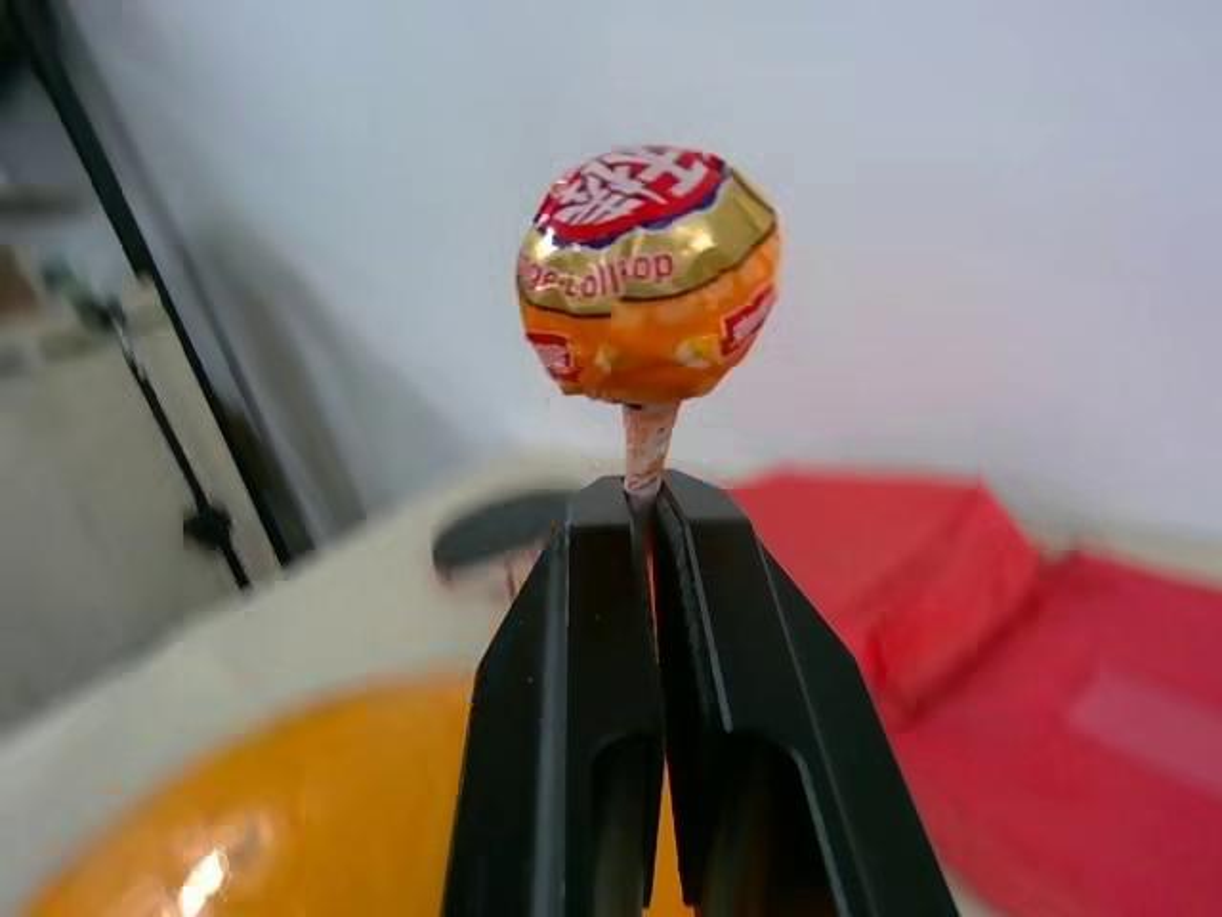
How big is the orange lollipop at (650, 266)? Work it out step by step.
Actual size ~ 3.1 cm
Opposite edges: (569, 392), (721, 158)
Apparent size = sqrt((721 - 569)**2 + (392 - 158)**2) = 279 px
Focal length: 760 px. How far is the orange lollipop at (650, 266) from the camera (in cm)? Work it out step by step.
Distance = focal length * actual size / apparent size = 760 * 3.1 / 279 = 8.4 cm
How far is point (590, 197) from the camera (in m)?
0.084
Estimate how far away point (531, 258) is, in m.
0.084
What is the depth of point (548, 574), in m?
0.076
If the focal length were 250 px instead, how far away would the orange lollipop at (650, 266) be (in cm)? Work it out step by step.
Distance = focal length * actual size / apparent size = 250 * 3.1 / 279 = 2.8 cm
